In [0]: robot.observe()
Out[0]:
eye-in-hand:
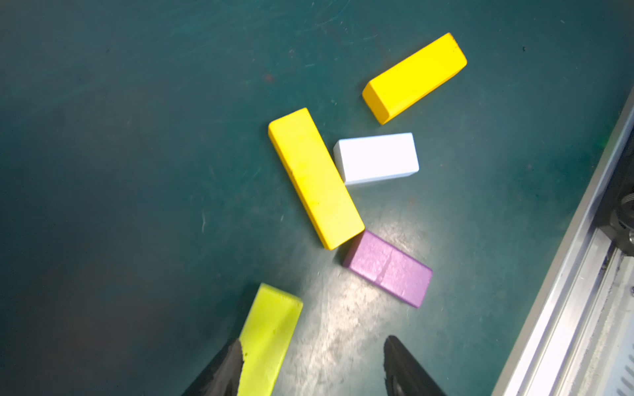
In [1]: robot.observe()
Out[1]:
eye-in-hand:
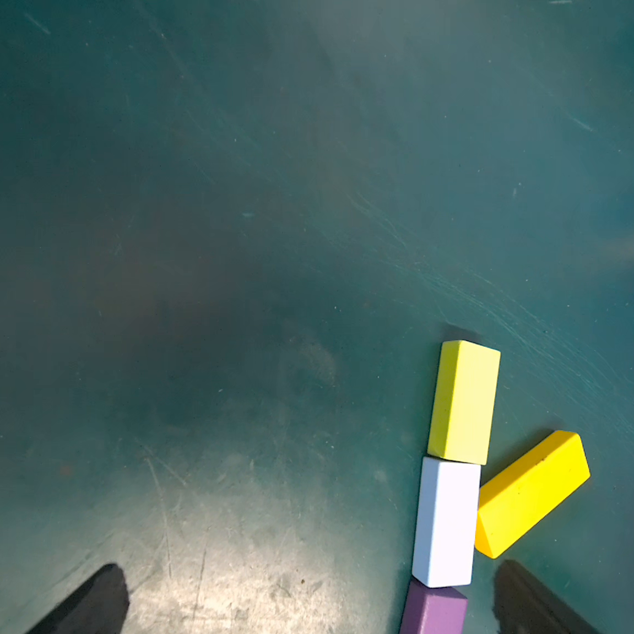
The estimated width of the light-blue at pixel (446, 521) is 3.2 cm.
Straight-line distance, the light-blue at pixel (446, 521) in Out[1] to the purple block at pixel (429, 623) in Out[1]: 4.7 cm.
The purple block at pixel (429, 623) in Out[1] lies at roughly 18.6 cm from the camera.
